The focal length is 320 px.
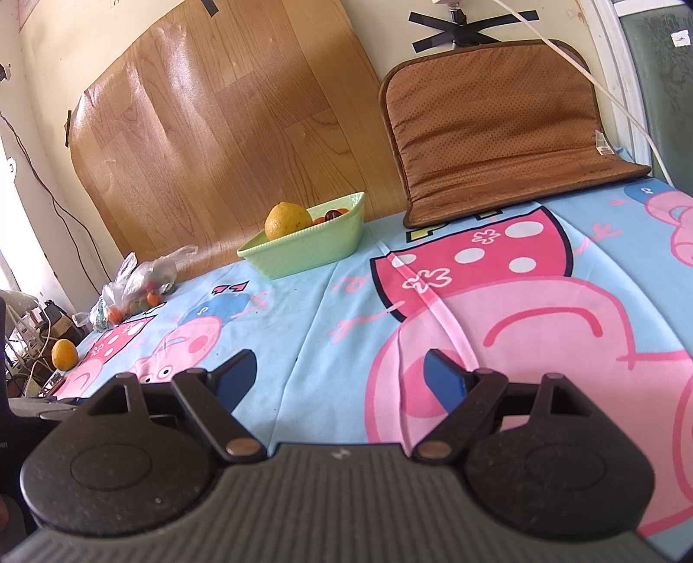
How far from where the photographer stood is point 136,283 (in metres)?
0.564

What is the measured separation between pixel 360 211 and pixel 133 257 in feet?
1.641

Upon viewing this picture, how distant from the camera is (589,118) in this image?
1.198ft

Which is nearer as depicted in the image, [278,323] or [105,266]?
[278,323]

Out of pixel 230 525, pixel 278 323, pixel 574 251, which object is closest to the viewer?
pixel 230 525

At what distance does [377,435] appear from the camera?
158mm

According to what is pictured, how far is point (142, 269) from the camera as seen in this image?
1.903ft

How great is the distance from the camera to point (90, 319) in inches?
22.89

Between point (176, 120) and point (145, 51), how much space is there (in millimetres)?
185

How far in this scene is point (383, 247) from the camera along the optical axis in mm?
376

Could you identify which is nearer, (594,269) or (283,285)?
(594,269)

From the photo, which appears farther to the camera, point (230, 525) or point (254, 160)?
point (254, 160)

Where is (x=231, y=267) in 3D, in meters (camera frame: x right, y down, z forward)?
(-0.195, -0.018, 0.576)

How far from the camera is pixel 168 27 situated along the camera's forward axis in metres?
0.418

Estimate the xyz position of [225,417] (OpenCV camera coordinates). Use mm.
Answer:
(-27, 34, 69)

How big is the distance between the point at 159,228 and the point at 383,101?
0.563 m

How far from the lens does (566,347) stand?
0.481 feet

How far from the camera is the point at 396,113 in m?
0.451

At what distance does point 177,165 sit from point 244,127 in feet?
0.597

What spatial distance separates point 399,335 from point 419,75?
40.4cm

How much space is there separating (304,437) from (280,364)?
8.2 cm

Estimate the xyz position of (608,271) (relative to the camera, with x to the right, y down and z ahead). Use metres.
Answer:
(0.194, -0.004, 0.171)

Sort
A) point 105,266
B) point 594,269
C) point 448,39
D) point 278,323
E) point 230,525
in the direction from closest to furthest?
point 230,525 → point 594,269 → point 278,323 → point 448,39 → point 105,266
